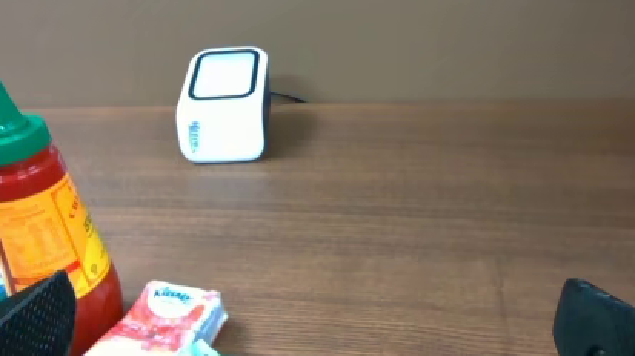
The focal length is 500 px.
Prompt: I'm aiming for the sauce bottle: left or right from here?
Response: Left.

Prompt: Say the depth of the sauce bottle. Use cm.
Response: 26.6 centimeters.

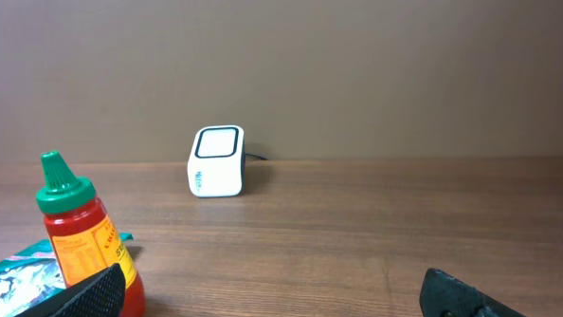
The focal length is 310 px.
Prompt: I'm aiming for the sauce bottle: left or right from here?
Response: Left.

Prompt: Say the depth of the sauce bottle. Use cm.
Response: 26.3 centimeters.

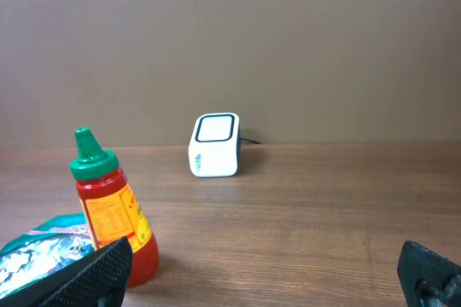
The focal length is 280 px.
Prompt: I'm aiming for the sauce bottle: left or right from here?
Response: Left.

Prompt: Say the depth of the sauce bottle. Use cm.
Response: 26.6 centimeters.

